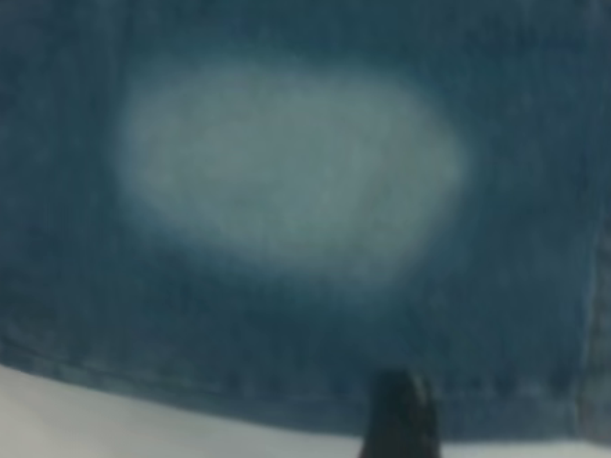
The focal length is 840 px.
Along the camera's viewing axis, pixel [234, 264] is 0.382m out.
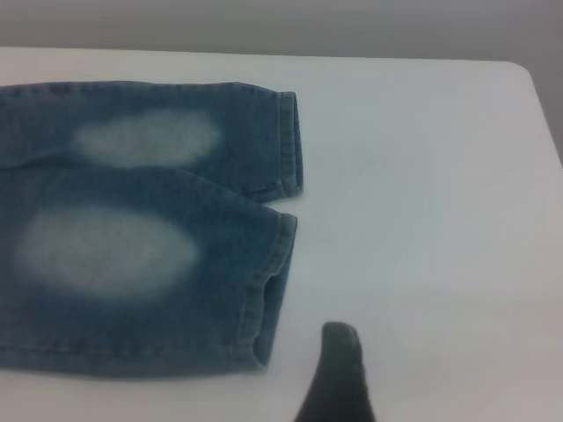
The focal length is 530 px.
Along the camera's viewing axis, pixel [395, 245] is 0.532m out.
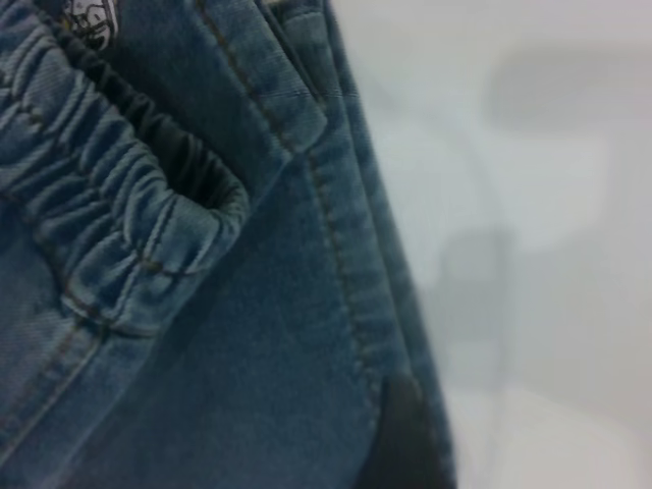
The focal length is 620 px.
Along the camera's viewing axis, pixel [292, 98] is 0.243m out.
